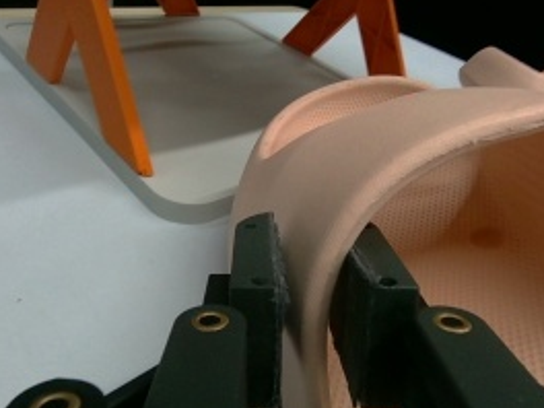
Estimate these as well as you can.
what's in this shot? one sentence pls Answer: A dark two-finger gripper straddles the rim of a pink, clog-like item on a white surface, with orange angled legs standing on a grey tray behind.
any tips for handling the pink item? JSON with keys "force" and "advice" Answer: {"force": "moderate", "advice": "pinch the rim firmly enough not to slip, but don't crush it, and lift slowly so it doesn't swing"}
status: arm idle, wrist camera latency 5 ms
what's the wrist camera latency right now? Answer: 5 ms
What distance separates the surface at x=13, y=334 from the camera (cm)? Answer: 14.6
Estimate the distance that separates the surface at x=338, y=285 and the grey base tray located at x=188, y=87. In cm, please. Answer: 24.2
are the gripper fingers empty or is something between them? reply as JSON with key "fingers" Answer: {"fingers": "something between them"}
